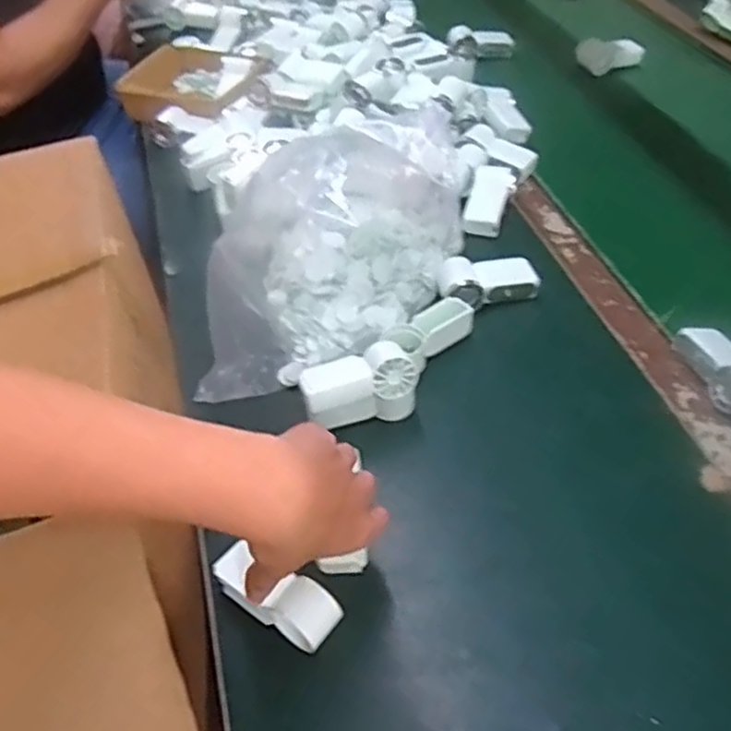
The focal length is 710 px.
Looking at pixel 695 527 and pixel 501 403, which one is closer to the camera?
pixel 695 527

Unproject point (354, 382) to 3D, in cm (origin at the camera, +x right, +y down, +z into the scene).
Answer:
(-0.8, 1.4, 56.3)

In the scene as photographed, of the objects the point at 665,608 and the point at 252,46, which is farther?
the point at 252,46

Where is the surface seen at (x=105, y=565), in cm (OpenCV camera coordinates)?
(-14.4, 11.1, 39.2)

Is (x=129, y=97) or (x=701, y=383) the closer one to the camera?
(x=701, y=383)

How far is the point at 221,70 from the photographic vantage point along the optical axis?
96.4 cm

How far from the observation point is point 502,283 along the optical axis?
2.195 ft

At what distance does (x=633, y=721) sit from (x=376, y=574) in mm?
188

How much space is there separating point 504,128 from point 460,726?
67.7 centimetres

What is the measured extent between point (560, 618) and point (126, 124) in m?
1.071

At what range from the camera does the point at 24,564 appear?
381 mm

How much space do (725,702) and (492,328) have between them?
352 millimetres

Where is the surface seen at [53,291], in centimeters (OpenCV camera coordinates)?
(-23.2, -5.5, 52.5)

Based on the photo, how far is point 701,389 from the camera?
23.56 inches

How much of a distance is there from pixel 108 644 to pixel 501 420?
363 millimetres

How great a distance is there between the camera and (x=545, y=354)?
0.644m

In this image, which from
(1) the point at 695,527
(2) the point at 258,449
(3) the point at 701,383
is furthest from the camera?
(3) the point at 701,383

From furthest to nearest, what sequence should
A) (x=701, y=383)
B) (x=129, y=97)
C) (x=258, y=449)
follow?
(x=129, y=97)
(x=701, y=383)
(x=258, y=449)

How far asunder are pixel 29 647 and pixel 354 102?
0.673 m

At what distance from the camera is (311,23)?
1.002 m

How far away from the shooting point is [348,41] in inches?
36.92

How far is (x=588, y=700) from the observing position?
1.438 ft

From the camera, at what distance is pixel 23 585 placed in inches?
15.05
